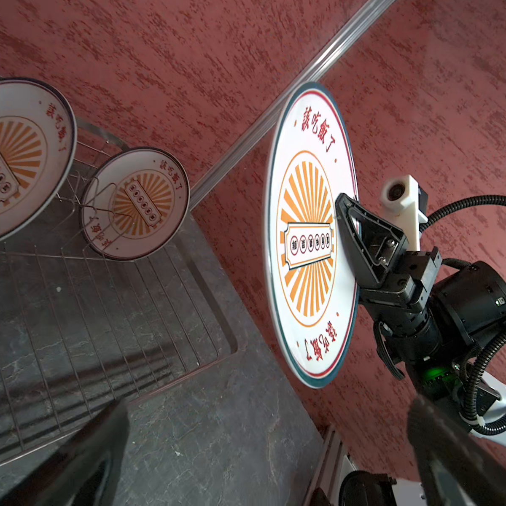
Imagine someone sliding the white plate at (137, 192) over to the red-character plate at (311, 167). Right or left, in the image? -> Right
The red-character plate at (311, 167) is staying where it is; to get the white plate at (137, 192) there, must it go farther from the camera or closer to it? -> Closer
